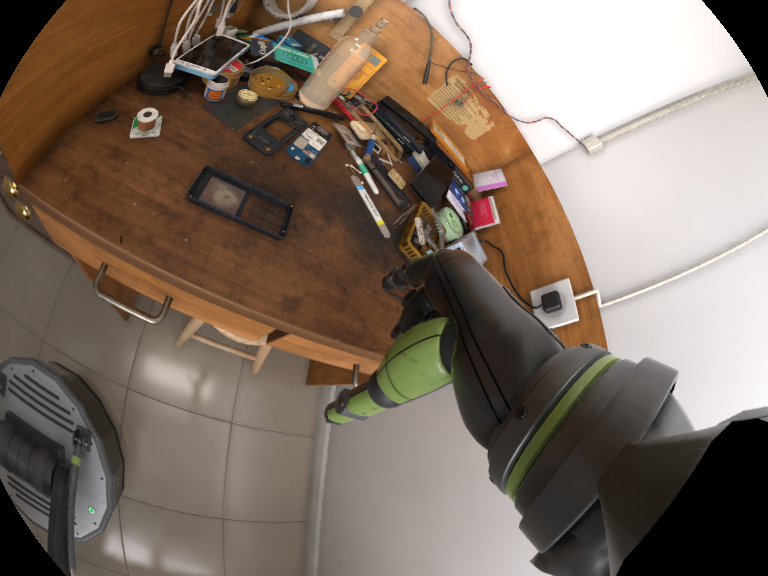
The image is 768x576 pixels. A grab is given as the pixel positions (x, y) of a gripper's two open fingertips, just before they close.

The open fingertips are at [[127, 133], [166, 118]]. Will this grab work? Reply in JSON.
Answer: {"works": true}

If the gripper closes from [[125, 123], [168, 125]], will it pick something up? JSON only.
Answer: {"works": true}

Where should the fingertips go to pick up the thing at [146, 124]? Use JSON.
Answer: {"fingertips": [[128, 126], [164, 122]]}

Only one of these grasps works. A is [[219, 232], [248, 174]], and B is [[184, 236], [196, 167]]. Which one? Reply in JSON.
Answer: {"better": "A", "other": "slips"}

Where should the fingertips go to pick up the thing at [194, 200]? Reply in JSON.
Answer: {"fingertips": [[229, 229], [252, 181]]}

